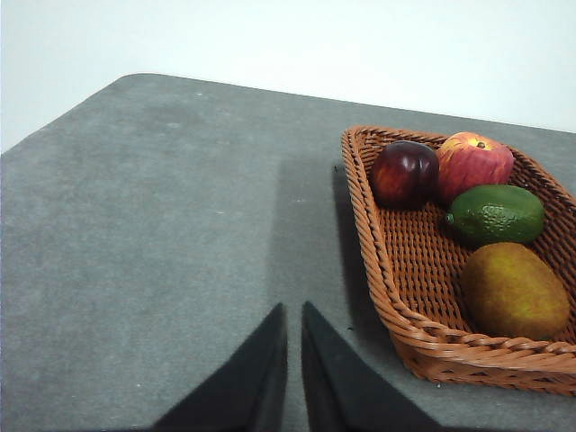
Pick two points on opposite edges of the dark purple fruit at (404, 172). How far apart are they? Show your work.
Physical span ≈ 6.4 cm
Edges: (404, 140), (404, 209)
Span in pixels = 209 − 140 = 69 px
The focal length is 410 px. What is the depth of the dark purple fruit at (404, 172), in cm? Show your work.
Depth = focal length × physical span ÷ span in pixels = 410 × 6.4 ÷ 69 = 38.0 cm
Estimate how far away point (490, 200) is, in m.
0.333
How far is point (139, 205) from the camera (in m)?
0.358
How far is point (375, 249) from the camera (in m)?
0.254
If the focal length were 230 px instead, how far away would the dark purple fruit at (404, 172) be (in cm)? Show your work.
Depth = focal length × physical span ÷ span in pixels = 230 × 6.4 ÷ 69 = 21.3 cm
